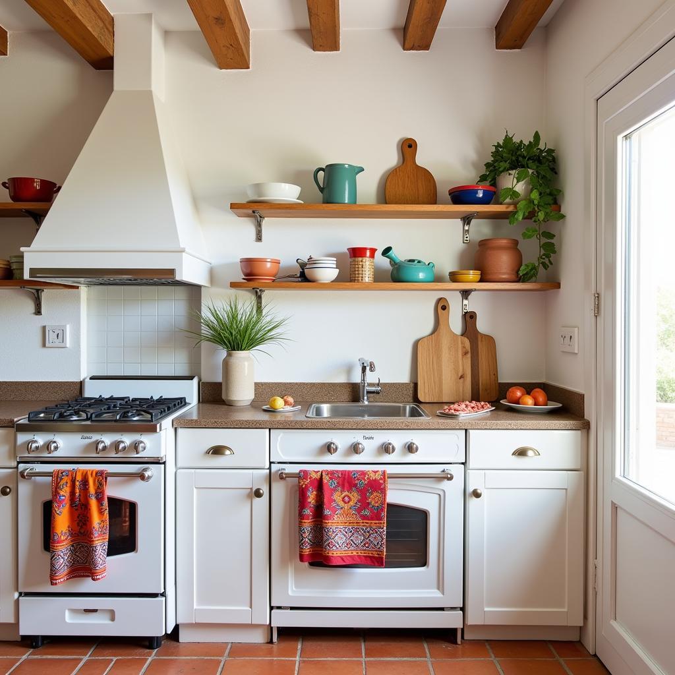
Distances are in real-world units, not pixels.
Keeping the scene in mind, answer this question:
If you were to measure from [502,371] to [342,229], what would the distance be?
1.05m

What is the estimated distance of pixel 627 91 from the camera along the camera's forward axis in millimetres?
1869

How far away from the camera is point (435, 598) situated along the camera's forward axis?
86.1 inches

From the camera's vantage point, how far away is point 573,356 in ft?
7.71

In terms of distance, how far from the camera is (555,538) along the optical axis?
2.18 m

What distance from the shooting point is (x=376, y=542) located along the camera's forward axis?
6.87 feet

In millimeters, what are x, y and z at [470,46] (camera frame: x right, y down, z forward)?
(645, -1405, 2682)

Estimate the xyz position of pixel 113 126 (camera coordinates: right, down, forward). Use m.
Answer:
(-0.98, -0.93, 2.44)

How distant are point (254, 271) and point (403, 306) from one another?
75cm

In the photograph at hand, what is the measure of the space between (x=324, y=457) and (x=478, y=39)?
82.8 inches

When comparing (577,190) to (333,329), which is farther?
(333,329)

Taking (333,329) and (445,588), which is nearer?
(445,588)

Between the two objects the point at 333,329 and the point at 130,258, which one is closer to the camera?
the point at 130,258

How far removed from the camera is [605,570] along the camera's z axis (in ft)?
6.79

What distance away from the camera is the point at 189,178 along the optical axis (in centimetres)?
272

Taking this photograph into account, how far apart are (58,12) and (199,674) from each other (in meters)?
2.62

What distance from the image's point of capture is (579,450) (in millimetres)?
2186

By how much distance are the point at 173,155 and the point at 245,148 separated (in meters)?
0.36

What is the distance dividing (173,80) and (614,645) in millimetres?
3042

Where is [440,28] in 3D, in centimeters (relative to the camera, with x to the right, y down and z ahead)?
(49, -149, 267)

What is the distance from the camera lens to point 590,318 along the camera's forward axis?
85.2 inches
